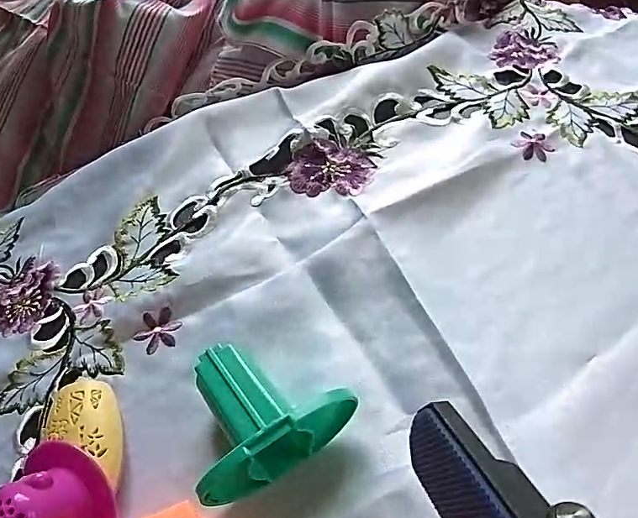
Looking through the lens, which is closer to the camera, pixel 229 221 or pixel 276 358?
pixel 276 358

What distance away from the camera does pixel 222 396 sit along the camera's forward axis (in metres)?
0.21

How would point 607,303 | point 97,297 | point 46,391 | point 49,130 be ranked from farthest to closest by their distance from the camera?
point 49,130 → point 97,297 → point 46,391 → point 607,303

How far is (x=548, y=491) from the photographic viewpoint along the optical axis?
0.617 feet

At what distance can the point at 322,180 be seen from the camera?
0.34 metres

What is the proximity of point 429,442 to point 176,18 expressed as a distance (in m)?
0.46

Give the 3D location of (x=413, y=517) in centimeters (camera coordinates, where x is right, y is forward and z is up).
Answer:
(4.5, 19.5, -10.6)

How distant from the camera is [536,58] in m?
0.39

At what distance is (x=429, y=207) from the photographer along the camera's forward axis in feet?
0.99

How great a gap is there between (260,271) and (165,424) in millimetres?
104

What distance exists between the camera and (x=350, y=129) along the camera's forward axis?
362mm

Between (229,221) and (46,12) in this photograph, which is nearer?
(229,221)

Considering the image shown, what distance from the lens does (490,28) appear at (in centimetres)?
43.1

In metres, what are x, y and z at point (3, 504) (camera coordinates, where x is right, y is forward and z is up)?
(-0.123, 0.165, -0.104)

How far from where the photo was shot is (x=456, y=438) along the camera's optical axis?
3.80 inches

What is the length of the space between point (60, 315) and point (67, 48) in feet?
1.06

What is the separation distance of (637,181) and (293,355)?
244 mm

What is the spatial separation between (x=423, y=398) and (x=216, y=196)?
0.650ft

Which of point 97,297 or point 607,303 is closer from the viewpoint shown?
point 607,303

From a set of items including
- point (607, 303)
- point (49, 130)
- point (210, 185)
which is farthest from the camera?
point (49, 130)

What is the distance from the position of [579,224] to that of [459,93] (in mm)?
150

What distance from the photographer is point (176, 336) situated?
0.28 m

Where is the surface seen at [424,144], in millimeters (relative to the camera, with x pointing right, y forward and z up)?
(74, 346, 77)
